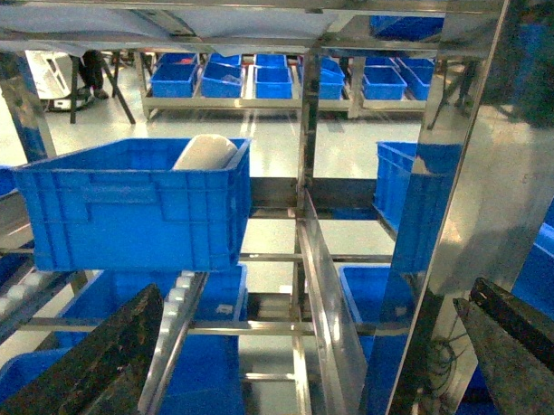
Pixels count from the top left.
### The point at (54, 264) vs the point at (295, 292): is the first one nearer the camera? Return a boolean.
True

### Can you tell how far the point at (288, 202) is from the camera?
~955 millimeters.

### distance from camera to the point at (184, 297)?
~531 millimeters.

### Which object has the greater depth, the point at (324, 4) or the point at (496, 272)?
The point at (324, 4).

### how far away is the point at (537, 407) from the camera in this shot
~75 millimeters.

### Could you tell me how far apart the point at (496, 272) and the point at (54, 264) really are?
~587 millimeters.

